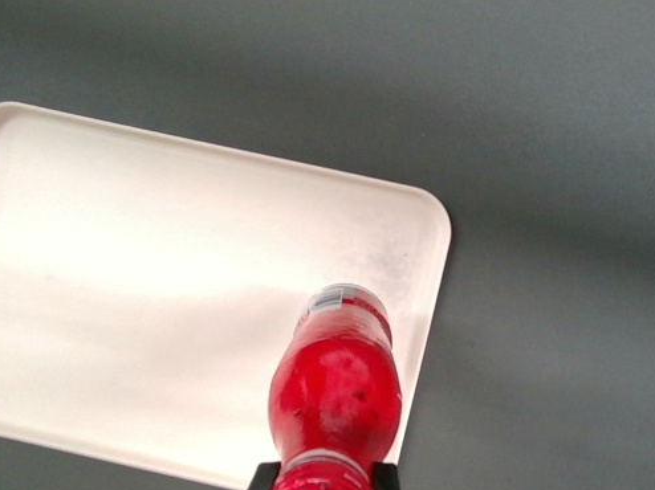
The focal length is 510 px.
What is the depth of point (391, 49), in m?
0.388
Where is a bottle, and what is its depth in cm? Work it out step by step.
Pixel: (336, 395)
Opposite edges: (271, 435), (393, 437)
Span in pixels = √((393 - 271)² + (437 - 435)²) = 122 px
True span ≈ 4.1 cm
Depth = focal length · true span / span in pixels = 510 · 4.1 / 122 = 17.1 cm
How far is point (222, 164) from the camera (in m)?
0.399
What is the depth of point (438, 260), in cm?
40.4
